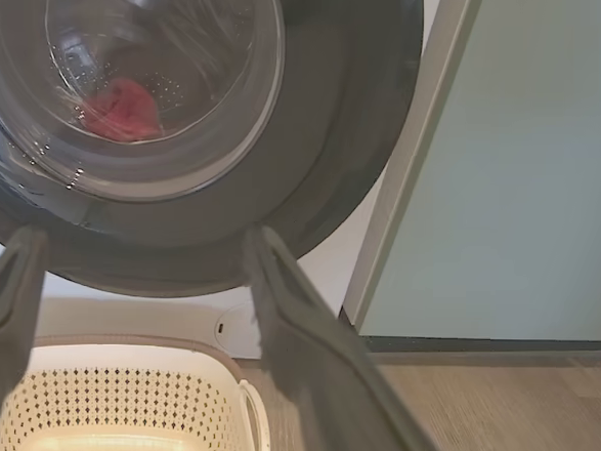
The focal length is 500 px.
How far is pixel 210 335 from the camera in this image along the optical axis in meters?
0.710

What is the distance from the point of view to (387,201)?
637mm

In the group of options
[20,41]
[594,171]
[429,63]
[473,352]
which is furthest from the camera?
[473,352]

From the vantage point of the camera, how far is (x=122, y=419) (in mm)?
626

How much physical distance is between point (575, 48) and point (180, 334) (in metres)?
0.561

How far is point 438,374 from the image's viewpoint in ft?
2.833

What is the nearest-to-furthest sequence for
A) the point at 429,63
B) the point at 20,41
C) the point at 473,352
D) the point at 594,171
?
the point at 20,41
the point at 429,63
the point at 594,171
the point at 473,352

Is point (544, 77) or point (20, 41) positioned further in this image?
point (544, 77)

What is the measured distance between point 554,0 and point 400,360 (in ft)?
1.800

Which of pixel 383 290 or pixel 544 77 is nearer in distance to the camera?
pixel 544 77

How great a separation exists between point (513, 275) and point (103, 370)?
1.773ft

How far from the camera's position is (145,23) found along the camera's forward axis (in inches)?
18.26

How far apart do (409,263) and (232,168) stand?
0.294 meters

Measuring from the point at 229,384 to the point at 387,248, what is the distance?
25.8 cm

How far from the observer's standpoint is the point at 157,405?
0.626m

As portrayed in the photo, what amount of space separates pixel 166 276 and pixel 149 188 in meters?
0.096

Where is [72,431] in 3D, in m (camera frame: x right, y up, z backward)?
(-0.282, -0.263, -0.606)

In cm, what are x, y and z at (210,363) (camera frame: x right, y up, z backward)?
(-10.4, -16.0, -59.3)

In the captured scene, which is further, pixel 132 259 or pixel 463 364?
pixel 463 364

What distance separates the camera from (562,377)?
3.035 feet

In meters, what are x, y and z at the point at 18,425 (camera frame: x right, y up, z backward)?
(-0.331, -0.245, -0.559)

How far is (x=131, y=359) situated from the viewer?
0.588 meters

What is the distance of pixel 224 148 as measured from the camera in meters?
0.511
